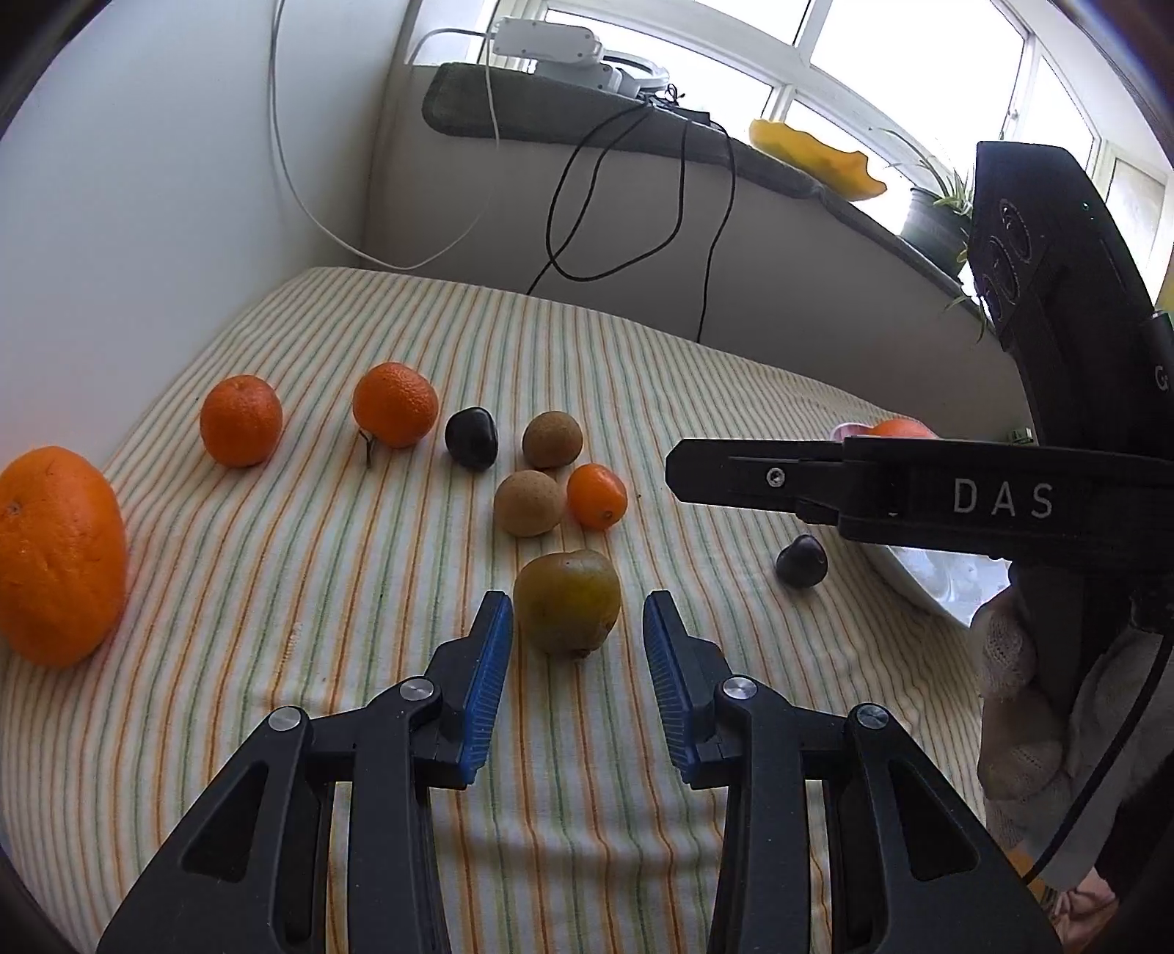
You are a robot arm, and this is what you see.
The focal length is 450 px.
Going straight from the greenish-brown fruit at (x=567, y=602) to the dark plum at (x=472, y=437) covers 8 centimetres.
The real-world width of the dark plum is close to 2 centimetres.
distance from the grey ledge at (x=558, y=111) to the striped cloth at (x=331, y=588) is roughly 45 centimetres
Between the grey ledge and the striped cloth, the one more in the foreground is the striped cloth.
